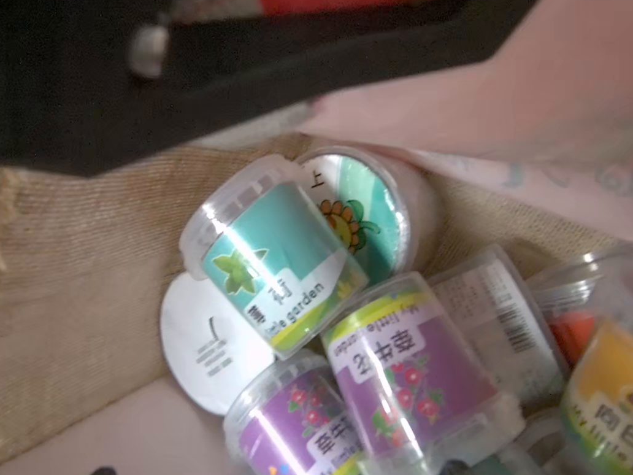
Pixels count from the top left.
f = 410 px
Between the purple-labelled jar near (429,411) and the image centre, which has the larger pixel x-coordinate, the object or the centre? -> The object.
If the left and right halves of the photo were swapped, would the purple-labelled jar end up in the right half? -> No.
